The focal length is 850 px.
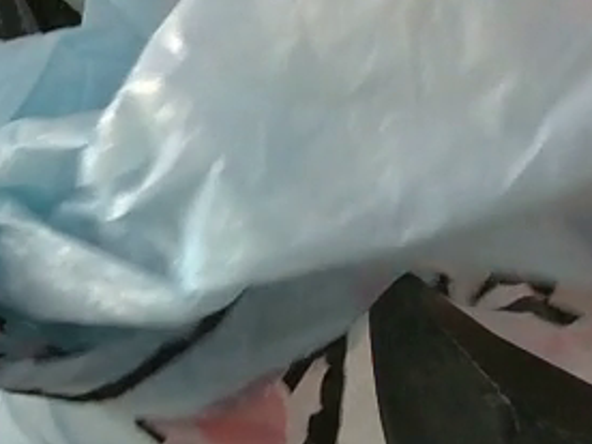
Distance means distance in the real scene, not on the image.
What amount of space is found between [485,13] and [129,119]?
0.041m

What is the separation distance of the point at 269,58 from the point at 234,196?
16 mm

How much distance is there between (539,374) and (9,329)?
0.062 metres

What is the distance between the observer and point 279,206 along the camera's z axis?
9.6cm

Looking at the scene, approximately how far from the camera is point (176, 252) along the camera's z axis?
0.097m

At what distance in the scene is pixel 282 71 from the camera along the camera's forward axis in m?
0.094

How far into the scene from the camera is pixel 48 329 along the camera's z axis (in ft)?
0.336

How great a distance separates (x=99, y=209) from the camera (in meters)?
0.097

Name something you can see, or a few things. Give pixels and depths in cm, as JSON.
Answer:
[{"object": "printed bag", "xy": [370, 52], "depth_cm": 9.4}]

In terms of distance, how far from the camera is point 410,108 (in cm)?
9.6

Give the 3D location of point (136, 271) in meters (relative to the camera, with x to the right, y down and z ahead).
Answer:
(-0.019, 0.006, 0.097)

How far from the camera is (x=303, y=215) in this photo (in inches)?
3.79

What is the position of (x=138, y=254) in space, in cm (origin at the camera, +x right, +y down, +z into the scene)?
(-1.8, 0.4, 9.7)

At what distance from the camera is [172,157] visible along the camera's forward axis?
0.095m
